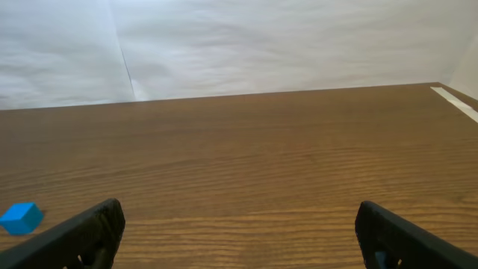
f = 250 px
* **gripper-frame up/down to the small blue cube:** 15.1 cm down
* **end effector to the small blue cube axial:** 13.0 cm
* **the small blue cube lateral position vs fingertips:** 26.2 cm left
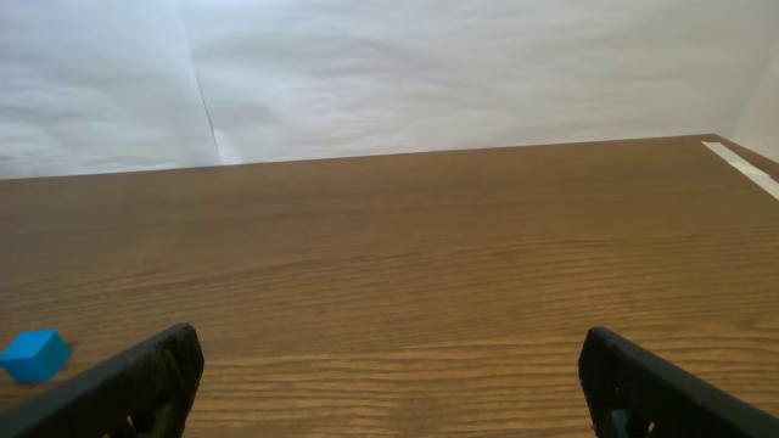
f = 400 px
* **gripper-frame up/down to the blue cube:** 15.1 cm down
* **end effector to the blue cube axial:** 13.0 cm
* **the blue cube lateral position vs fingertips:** 26.2 cm left
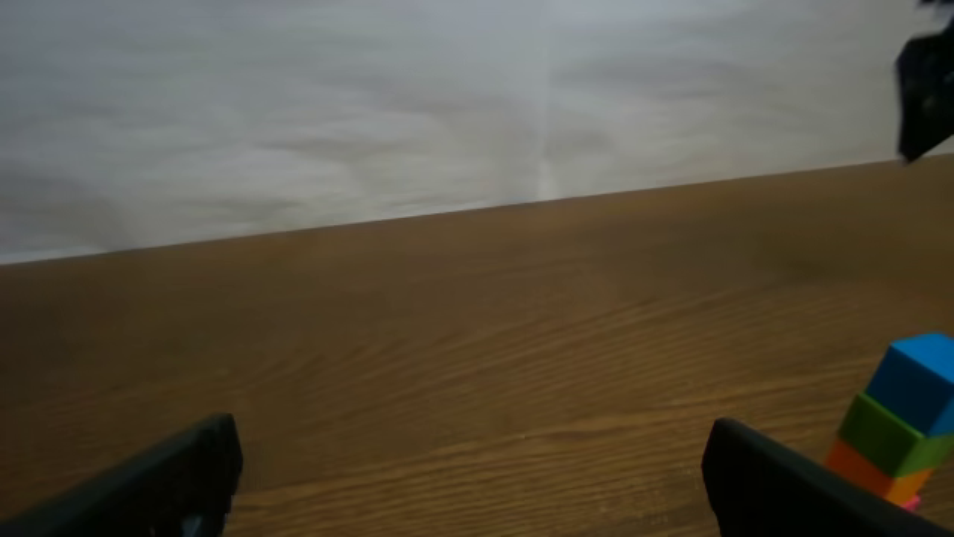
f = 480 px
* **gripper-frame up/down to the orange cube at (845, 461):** 11.1 cm down
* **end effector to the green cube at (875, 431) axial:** 10.0 cm
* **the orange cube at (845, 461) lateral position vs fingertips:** 17.6 cm right
